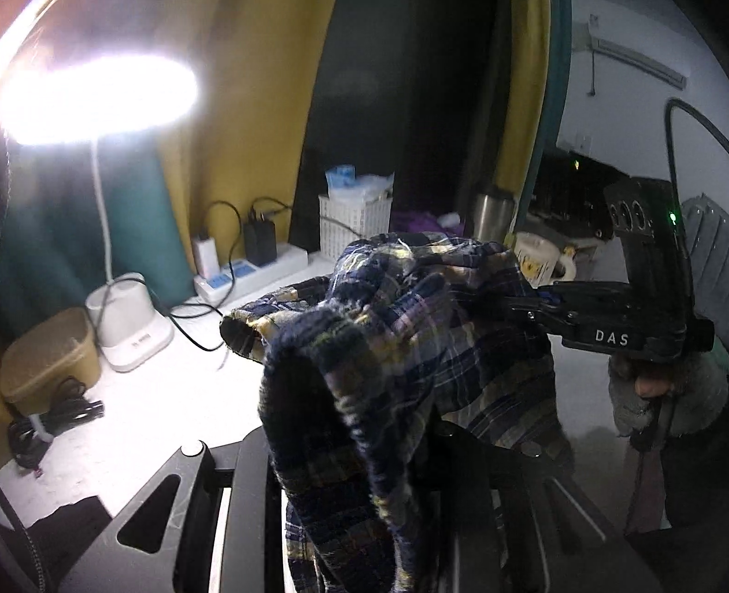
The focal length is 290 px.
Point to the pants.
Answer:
(401, 330)

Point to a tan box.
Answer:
[50, 357]

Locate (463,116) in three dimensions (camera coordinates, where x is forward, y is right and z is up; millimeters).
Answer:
(674, 288, 528)

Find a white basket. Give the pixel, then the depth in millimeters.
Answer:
(355,223), 431 millimeters

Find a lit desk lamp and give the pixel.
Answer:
(129, 330)

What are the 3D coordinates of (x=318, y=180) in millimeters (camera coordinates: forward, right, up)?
(435, -75, 190)

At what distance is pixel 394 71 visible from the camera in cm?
48.1

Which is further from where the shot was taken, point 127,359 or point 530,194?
point 530,194

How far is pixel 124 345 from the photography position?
247 millimetres

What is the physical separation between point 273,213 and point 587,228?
1.702 m

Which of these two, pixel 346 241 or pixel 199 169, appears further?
pixel 346 241

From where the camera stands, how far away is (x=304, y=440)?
0.188 feet

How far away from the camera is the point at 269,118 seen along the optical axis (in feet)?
1.027

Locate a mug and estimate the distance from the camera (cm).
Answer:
(543, 262), 43.9 cm

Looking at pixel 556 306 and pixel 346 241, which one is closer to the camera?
pixel 556 306

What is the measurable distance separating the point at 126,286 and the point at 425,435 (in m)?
0.352

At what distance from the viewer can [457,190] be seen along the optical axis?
804 mm

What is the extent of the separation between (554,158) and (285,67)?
1521 millimetres

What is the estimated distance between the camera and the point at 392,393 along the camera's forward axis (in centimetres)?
6.5

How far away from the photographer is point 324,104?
41.3 cm

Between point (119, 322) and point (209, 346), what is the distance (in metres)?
0.122

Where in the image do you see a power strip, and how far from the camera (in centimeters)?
(253,273), 38.9 centimeters

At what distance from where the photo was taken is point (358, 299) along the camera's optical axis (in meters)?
0.076
